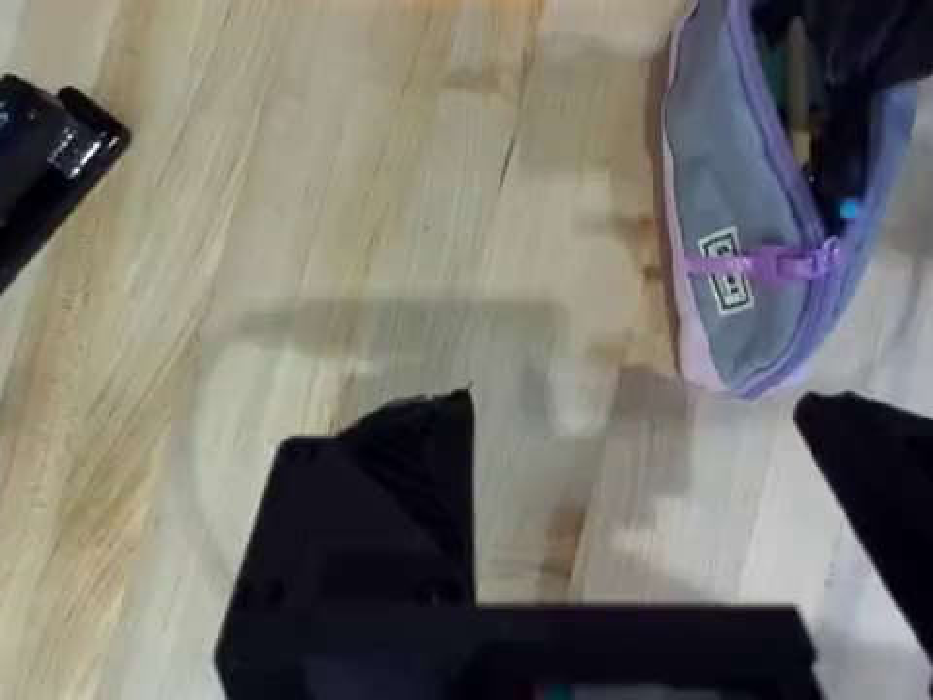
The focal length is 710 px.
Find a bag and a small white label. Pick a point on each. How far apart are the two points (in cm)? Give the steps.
Bag: at (764, 273), depth: about 31.5 cm
Small white label: at (718, 245), depth: about 33.6 cm
Gap in the image plane: about 2.1 cm
Depth gap = 33.6 - 31.5 = 2.1 cm
Distance = sqrt(gap in the image plane^2 + depth gap^2) = sqrt(2.1^2 + 2.1^2) = 3.0 cm
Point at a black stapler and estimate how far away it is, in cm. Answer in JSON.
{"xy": [39, 144], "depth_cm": 34.3}
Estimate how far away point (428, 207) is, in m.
0.391
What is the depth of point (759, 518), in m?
0.390
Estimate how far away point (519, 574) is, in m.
0.383
